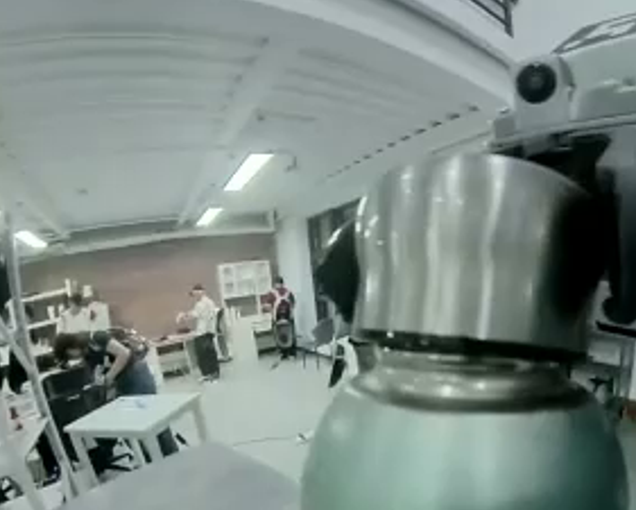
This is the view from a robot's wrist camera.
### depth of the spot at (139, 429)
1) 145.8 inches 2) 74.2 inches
2) 74.2 inches

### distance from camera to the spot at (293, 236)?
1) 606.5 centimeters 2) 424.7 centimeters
1) 606.5 centimeters

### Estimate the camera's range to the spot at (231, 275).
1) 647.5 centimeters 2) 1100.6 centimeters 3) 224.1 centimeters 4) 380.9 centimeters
1) 647.5 centimeters

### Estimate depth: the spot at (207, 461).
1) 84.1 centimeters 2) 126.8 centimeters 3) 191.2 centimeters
1) 84.1 centimeters

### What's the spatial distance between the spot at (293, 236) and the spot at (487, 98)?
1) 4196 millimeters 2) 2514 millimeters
1) 4196 millimeters

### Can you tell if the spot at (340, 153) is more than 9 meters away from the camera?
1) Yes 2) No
2) No

